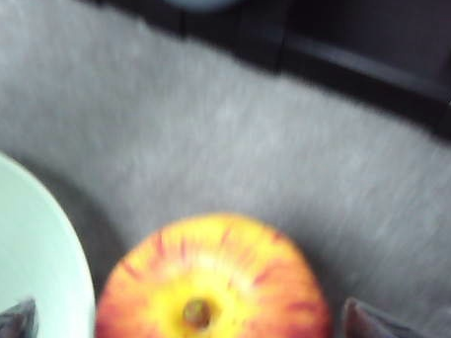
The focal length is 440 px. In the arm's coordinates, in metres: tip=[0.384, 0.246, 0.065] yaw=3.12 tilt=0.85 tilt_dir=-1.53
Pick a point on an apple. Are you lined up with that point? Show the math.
Apple: pixel (211, 331)
Spot straight below the gripper: (193, 312)
Offset right in the image ≈ 0.006 m
Offset up in the image ≈ -0.011 m
Image right, in the arm's axes = (cos(yaw), sin(yaw)) = (cos(3.12), sin(3.12)) = (-1.000, 0.022)
Image up, in the arm's axes = (-sin(yaw), cos(yaw)) = (-0.022, -1.000)
Move = offset right · image right + offset up · image up = 0.006 · (-1.000, 0.022) + (-0.011) · (-0.022, -1.000) = (-0.006, 0.011) m
Target = tip + move = (0.384, 0.246) + (-0.006, 0.011) = (0.378, 0.257) m
Length of the move = √((-0.006)² + 0.011²) = 0.013 m
Lined up (within 0.02 m)? 0.013 < 0.02, so yes
